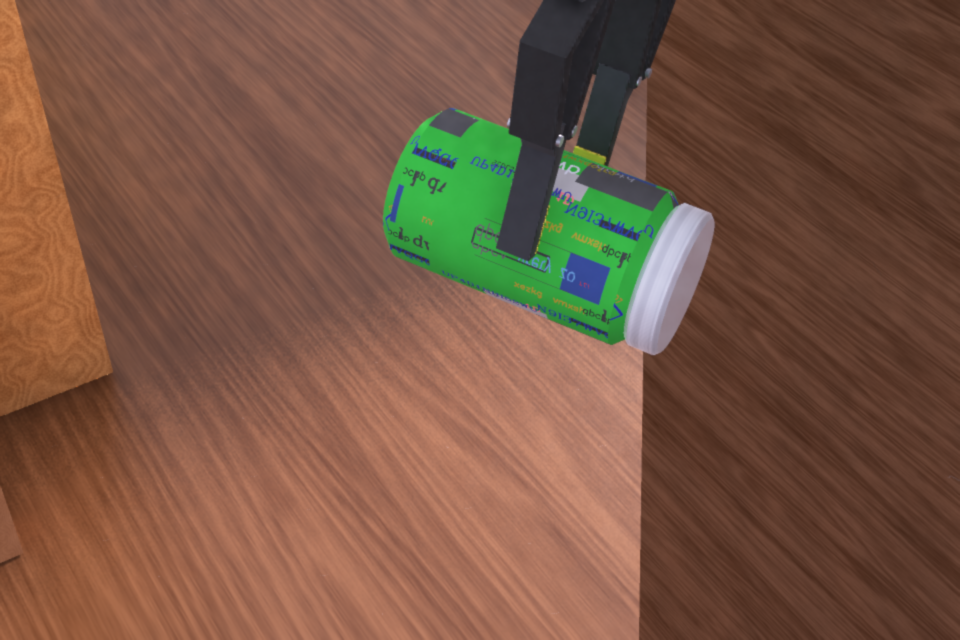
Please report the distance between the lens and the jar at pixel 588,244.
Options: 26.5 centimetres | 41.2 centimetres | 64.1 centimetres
64.1 centimetres

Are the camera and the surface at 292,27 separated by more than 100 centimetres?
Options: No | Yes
Yes

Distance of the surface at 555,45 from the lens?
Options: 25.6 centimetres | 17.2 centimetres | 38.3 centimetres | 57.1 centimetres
57.1 centimetres

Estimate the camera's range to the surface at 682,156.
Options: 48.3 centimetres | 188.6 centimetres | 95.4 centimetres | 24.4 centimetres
95.4 centimetres

